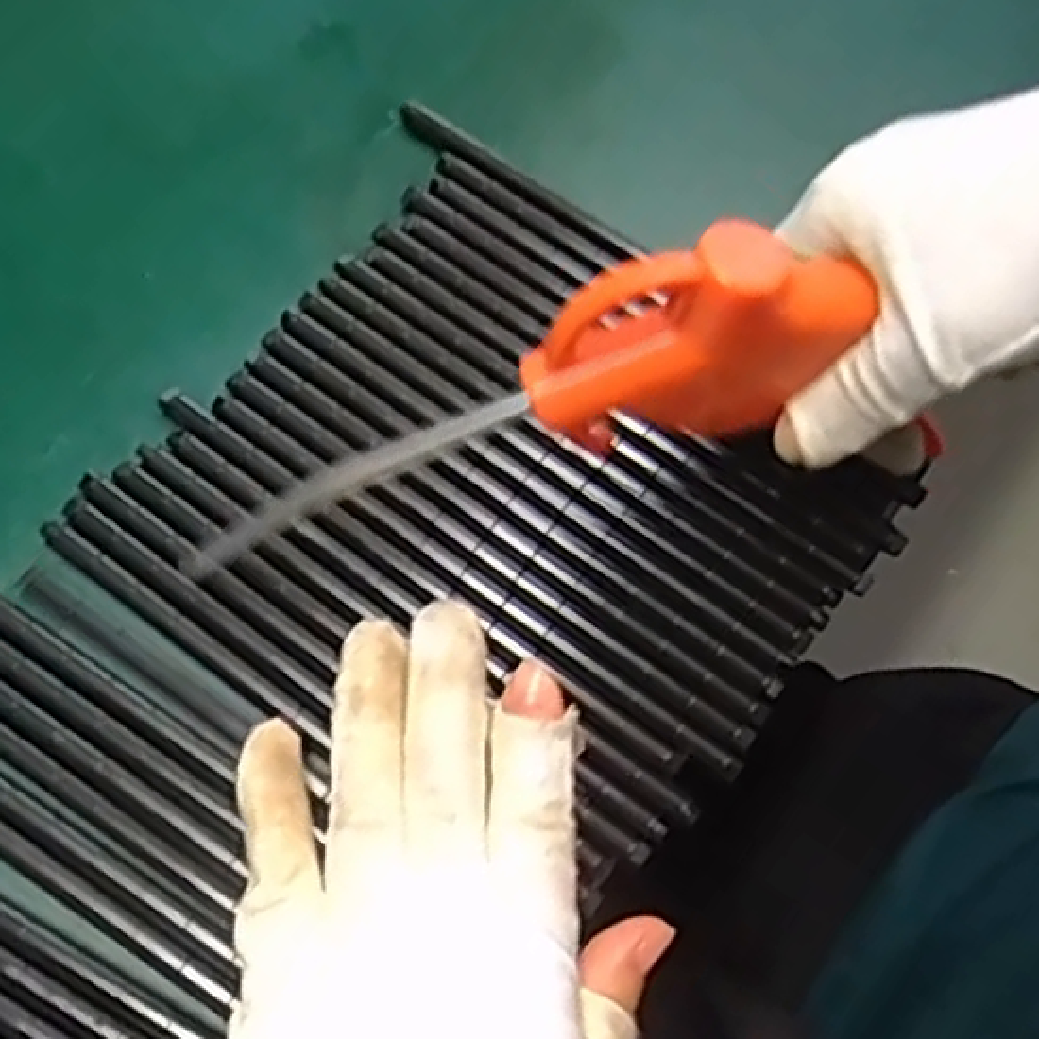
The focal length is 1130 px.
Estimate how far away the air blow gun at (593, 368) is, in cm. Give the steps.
Edge pixels: (187, 571), (869, 275)
Actual size ≈ 17.0 cm
Apparent size = √((869 - 187)² + (571 - 275)²) = 743 px
Depth = focal length · actual size / apparent size = 1130 · 17.0 / 743 = 25.9 cm
